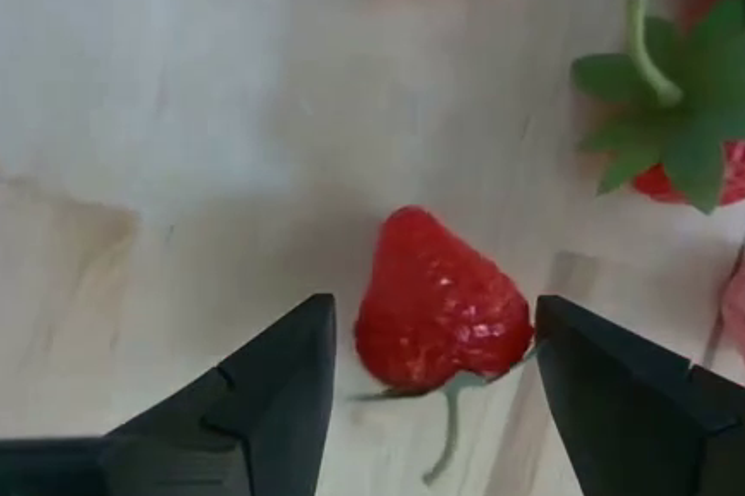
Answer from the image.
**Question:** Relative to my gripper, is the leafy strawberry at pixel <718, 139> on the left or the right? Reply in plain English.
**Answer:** Measured against the claw, the leafy strawberry at pixel <718, 139> lies right.

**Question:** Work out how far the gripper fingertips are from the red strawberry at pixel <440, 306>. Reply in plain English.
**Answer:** From the end effector fingertips to the red strawberry at pixel <440, 306> it is 0.017 m.

